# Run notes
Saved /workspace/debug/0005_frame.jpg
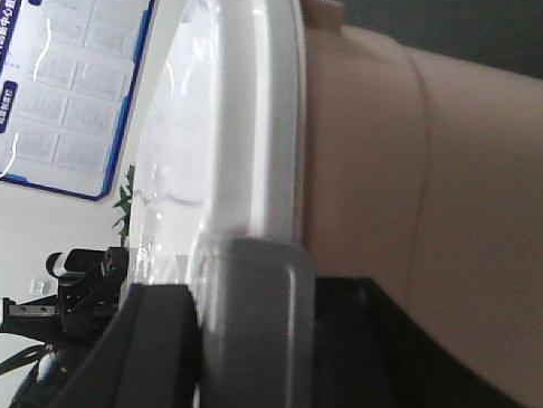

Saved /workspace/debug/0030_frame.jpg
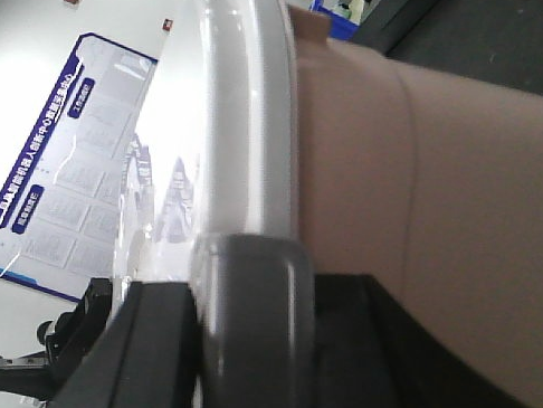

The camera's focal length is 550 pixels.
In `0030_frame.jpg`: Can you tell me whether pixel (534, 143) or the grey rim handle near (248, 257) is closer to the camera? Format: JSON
{"estimate": "grey rim handle near (248, 257)"}
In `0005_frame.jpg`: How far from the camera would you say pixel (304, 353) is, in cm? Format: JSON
{"estimate_cm": 9.6}
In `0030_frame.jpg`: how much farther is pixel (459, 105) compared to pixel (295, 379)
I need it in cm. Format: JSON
{"estimate_cm": 5.6}
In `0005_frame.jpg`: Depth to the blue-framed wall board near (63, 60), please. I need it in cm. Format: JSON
{"estimate_cm": 257.5}
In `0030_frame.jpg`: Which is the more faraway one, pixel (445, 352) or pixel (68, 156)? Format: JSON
{"estimate": "pixel (68, 156)"}
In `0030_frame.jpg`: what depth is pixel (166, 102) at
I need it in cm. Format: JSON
{"estimate_cm": 20.9}
